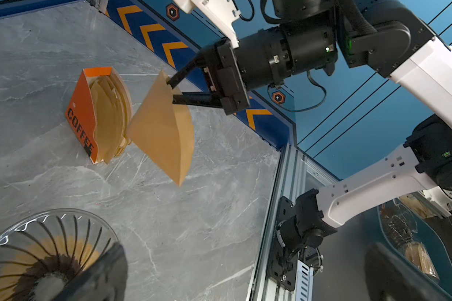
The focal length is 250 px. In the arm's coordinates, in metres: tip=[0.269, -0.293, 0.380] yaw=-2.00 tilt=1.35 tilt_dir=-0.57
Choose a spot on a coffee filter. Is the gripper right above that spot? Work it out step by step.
Coffee filter: pixel (163, 134)
Where the gripper would land: below the image
Gap right in the image ≈ -0.023 m
Gap up in the image ≈ 0.173 m
Image right, in the arm's axes = (cos(yaw), sin(yaw)) = (cos(-2.00), sin(-2.00)) = (-0.416, -0.909)
Image up, in the arm's axes = (-sin(yaw), cos(yaw)) = (0.909, -0.416)
Move = gap right × image right + gap up × image up = -0.023 × (-0.416, -0.909) + 0.173 × (0.909, -0.416) = (0.167, -0.051) m
Goal = tip + move = (0.269, -0.293) + (0.167, -0.051) = (0.436, -0.344) m
Length of the move = √(0.167² + (-0.051)²) = 0.175 m
Lined up (within 0.02 m)? 0.175 ≥ 0.02, so no
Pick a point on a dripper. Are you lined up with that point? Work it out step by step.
Dripper: pixel (18, 256)
Where the gripper would land: below the image
Gap right in the image ≈ -0.102 m
Gap up in the image ≈ 0.057 m
Image right, in the arm's axes = (cos(yaw), sin(yaw)) = (cos(-2.00), sin(-2.00)) = (-0.416, -0.909)
Image up, in the arm's axes = (-sin(yaw), cos(yaw)) = (0.909, -0.416)
Move = gap right × image right + gap up × image up = -0.102 × (-0.416, -0.909) + 0.057 × (0.909, -0.416) = (0.094, 0.069) m
Goal = tip + move = (0.269, -0.293) + (0.094, 0.069) = (0.363, -0.224) m
Length of the move = √(0.094² + 0.069²) = 0.117 m
Lined up (within 0.02 m)? 0.117 ≥ 0.02, so no
